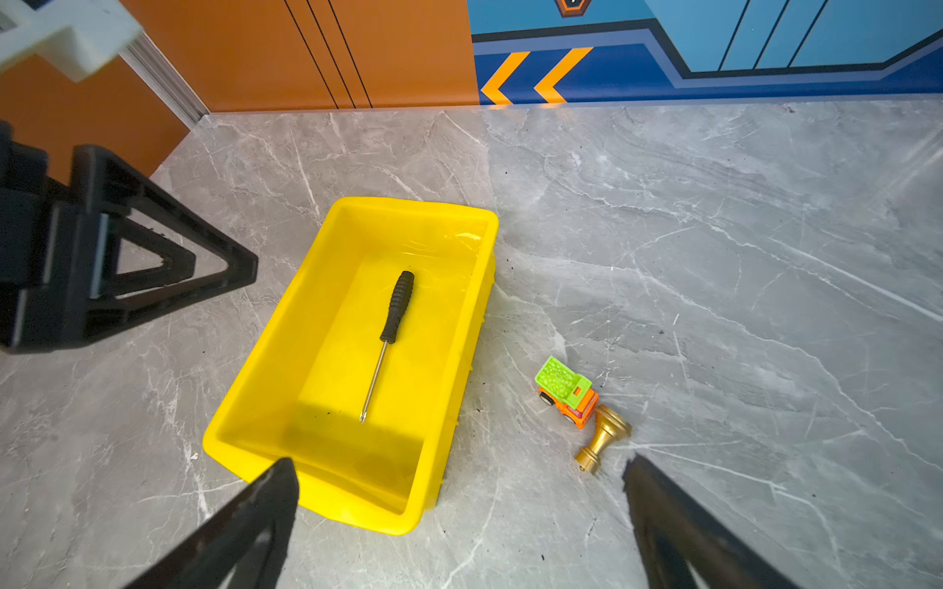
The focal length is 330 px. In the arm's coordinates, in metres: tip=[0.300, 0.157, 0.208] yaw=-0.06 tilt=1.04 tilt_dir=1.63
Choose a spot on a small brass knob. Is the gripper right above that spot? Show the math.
Small brass knob: at (614, 430)
Where the gripper would land: (513, 500)
Error right in the picture ≈ 0.080 m
Error up in the picture ≈ 0.041 m
Picture right, in the arm's axes = (cos(yaw), sin(yaw)) = (cos(-0.06), sin(-0.06)) = (0.998, -0.060)
Picture up, in the arm's axes = (-sin(yaw), cos(yaw)) = (0.060, 0.998)
Move = error right × picture right + error up × picture up = 0.080 × (0.998, -0.060) + 0.041 × (0.060, 0.998) = (0.082, 0.036) m
Target = tip + move = (0.300, 0.157) + (0.082, 0.036) = (0.382, 0.193) m
Distance to move = √(0.082² + 0.036²) = 0.090 m
Lined up (within 0.02 m)? 0.090 ≥ 0.02, so no
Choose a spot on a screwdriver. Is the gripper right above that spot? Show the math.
Screwdriver: at (404, 285)
Where the gripper would land: (513, 500)
Error right in the picture ≈ -0.099 m
Error up in the picture ≈ 0.182 m
Picture right, in the arm's axes = (cos(yaw), sin(yaw)) = (cos(-0.06), sin(-0.06)) = (0.998, -0.060)
Picture up, in the arm's axes = (-sin(yaw), cos(yaw)) = (0.060, 0.998)
Move = error right × picture right + error up × picture up = -0.099 × (0.998, -0.060) + 0.182 × (0.060, 0.998) = (-0.088, 0.188) m
Target = tip + move = (0.300, 0.157) + (-0.088, 0.188) = (0.212, 0.345) m
Distance to move = √((-0.088)² + 0.188²) = 0.208 m
Lined up (within 0.02 m)? 0.208 ≥ 0.02, so no
